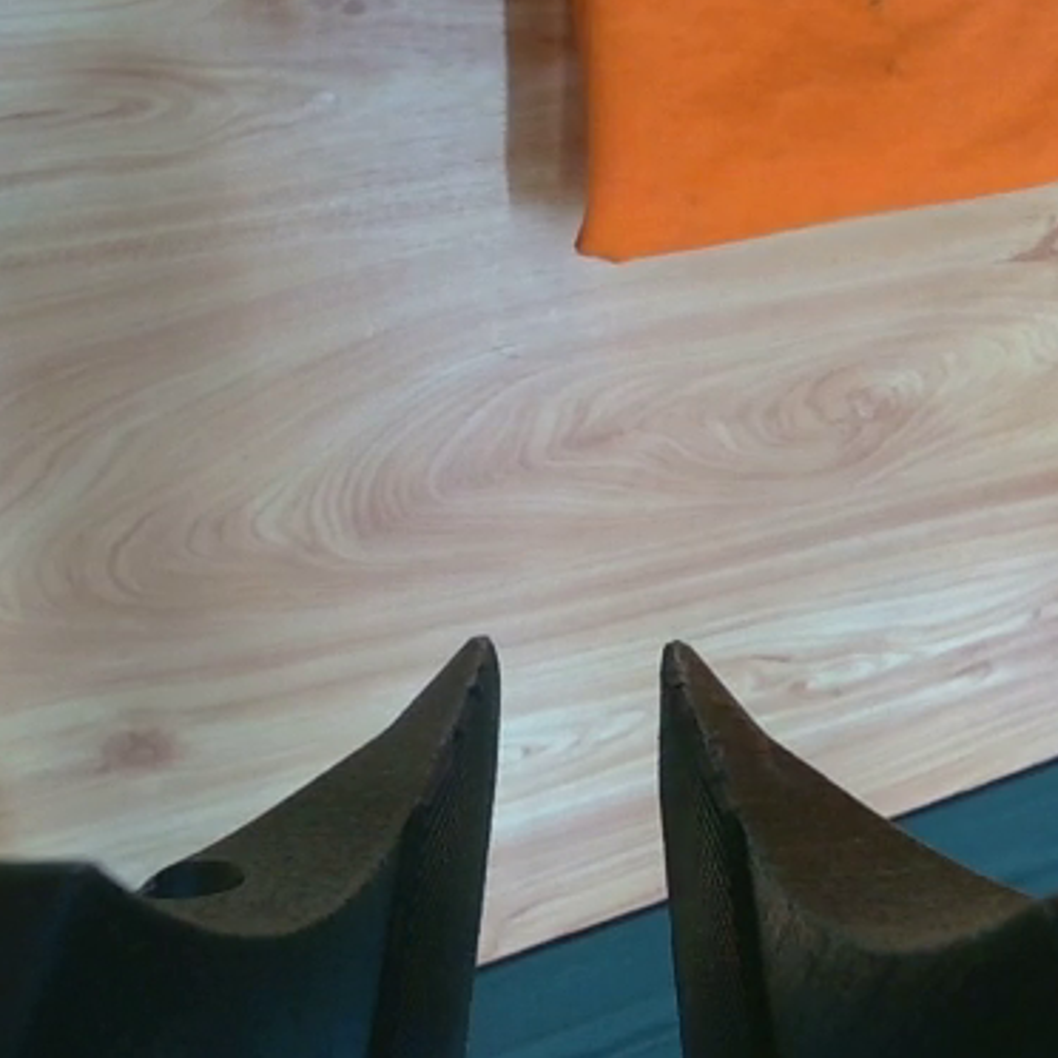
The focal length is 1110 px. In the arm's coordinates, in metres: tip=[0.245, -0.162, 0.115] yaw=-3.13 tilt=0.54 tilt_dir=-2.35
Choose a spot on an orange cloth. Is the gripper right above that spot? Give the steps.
Orange cloth: at (840, 21)
Going straight down, the gripper lands at: (383, 397)
Offset right in the picture ≈ 0.090 m
Offset up in the picture ≈ 0.073 m
Picture right, in the arm's axes = (cos(yaw), sin(yaw)) = (cos(-3.13), sin(-3.13)) = (-1.000, -0.012)
Picture up, in the arm's axes = (-sin(yaw), cos(yaw)) = (0.012, -1.000)
Move = offset right × picture right + offset up × picture up = 0.090 × (-1.000, -0.012) + 0.073 × (0.012, -1.000) = (-0.089, -0.074) m
Target = tip + move = (0.245, -0.162) + (-0.089, -0.074) = (0.156, -0.236) m
Distance to move = √((-0.089)² + (-0.074)²) = 0.116 m
Lined up (within 0.02 m)? 0.116 ≥ 0.02, so no
